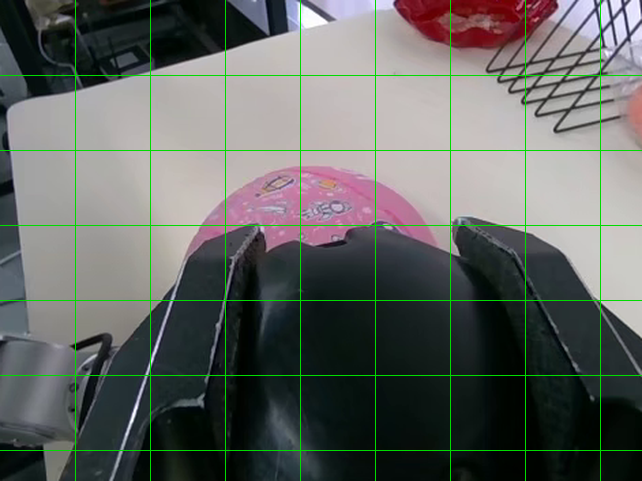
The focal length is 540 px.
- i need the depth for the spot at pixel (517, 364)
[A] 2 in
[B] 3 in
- B
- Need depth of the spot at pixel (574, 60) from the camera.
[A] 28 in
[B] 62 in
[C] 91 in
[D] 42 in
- A
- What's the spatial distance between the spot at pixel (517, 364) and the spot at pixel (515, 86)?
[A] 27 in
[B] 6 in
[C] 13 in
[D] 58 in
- A
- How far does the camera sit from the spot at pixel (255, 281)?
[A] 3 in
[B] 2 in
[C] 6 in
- A
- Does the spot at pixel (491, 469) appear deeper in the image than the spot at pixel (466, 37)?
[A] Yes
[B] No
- B
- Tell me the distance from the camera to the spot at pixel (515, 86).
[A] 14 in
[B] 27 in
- B
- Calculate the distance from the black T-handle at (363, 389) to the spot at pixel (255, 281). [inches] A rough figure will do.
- 1 in.
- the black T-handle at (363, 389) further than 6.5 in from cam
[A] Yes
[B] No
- B
